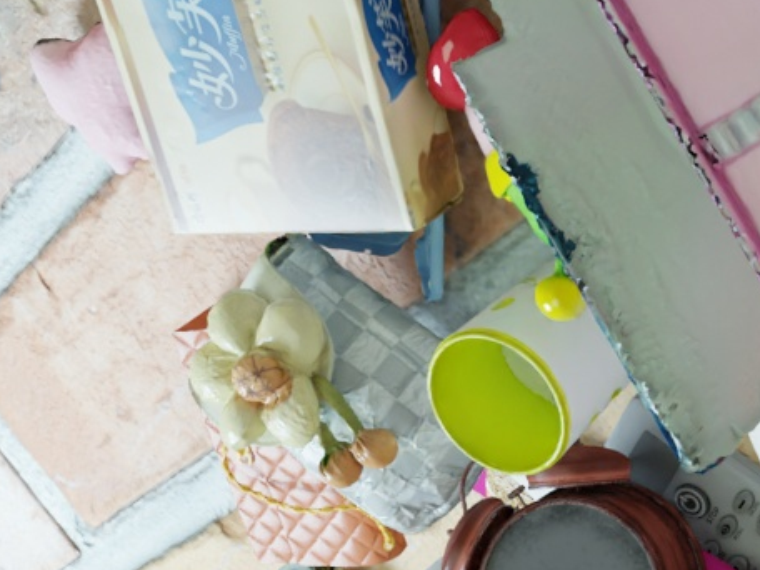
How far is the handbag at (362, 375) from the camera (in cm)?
84.6
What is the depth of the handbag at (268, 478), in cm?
97.4
